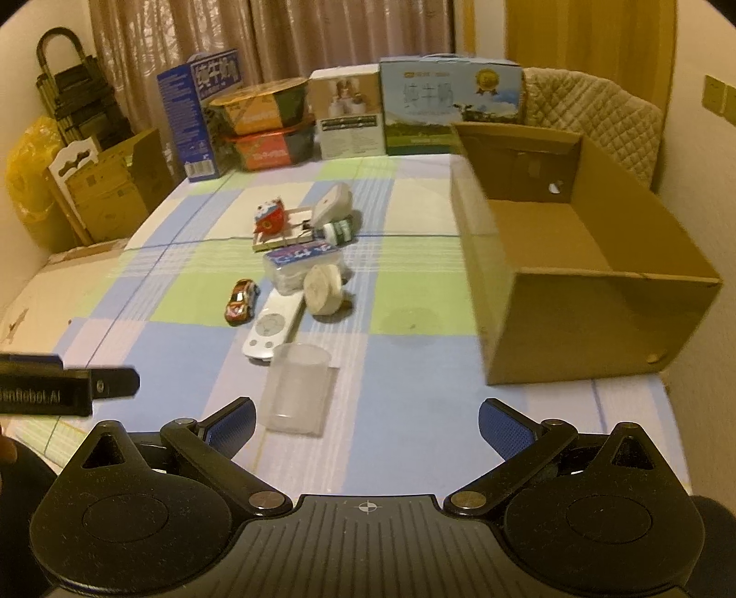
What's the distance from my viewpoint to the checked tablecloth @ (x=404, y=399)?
28.8 centimeters
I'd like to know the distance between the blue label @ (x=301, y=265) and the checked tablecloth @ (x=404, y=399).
18.2 centimeters
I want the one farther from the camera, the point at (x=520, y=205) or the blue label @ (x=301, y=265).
the point at (x=520, y=205)
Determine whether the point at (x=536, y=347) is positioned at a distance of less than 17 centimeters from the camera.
no
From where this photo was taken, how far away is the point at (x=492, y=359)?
26.1 centimeters
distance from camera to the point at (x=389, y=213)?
49.0 centimeters
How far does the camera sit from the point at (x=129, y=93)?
128.1 centimeters
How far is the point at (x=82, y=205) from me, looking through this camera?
102.0 centimeters
